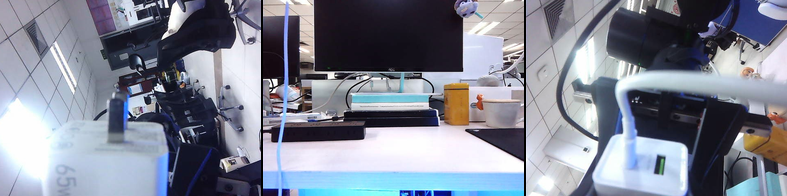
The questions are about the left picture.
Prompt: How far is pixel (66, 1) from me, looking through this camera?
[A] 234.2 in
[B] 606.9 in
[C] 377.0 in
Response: A

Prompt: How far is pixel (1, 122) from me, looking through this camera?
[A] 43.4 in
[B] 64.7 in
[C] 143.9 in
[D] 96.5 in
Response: D

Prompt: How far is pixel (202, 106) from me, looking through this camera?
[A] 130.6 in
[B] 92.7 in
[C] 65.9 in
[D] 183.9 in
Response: A

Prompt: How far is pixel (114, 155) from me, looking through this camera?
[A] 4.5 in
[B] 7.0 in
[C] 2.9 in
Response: C

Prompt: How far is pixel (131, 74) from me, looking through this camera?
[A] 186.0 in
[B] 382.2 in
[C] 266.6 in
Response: C

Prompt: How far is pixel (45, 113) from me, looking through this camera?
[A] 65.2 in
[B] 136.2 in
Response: B

